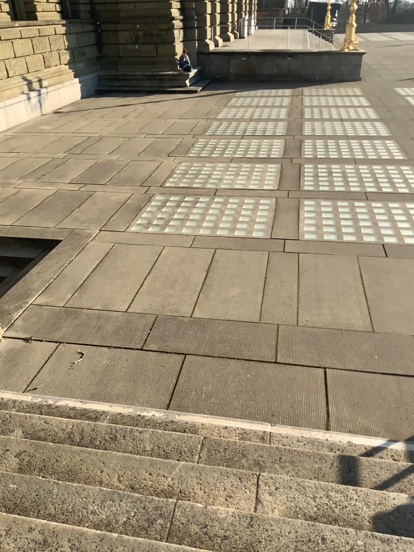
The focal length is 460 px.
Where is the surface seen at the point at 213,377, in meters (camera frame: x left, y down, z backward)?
(-0.07, 0.96, -4.06)

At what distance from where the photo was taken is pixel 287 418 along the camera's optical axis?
142 inches

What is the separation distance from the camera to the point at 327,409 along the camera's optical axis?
368 centimetres

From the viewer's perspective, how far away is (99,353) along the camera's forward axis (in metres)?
4.39

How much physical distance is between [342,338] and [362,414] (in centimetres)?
103

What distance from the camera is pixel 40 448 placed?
2.92m

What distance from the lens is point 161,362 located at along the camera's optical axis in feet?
14.0

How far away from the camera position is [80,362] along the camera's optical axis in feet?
14.0

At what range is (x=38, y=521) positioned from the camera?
2221 millimetres

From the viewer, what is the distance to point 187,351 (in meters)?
4.39

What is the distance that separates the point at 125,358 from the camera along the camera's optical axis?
432 cm

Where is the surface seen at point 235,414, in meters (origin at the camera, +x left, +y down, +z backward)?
(-0.23, 1.16, -3.67)

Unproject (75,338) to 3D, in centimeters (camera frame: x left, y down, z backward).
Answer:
(132, 69, -461)

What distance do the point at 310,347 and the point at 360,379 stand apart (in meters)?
0.59
